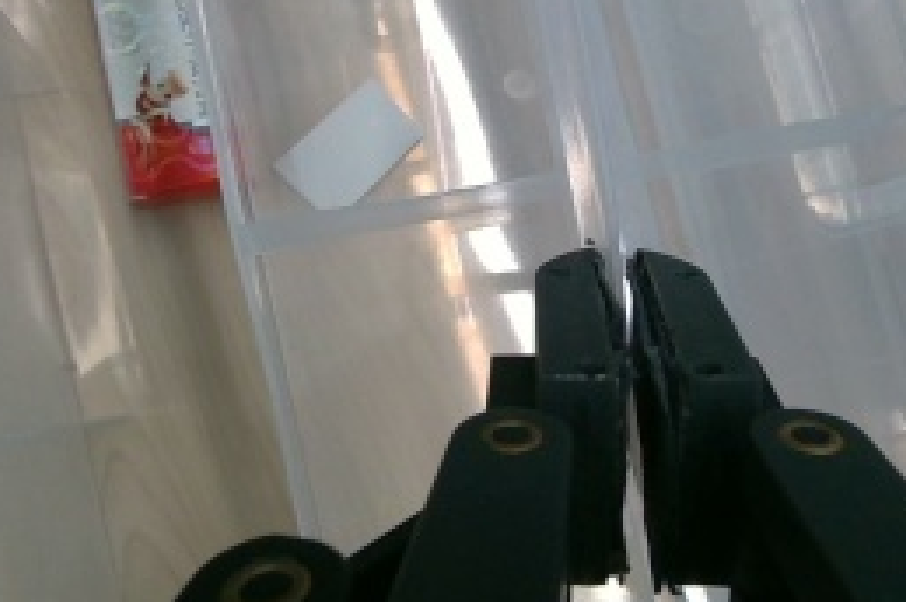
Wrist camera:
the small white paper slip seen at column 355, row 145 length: 5.1cm
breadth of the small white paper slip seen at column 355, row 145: 3.0cm
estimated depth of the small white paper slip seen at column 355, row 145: 29.6cm
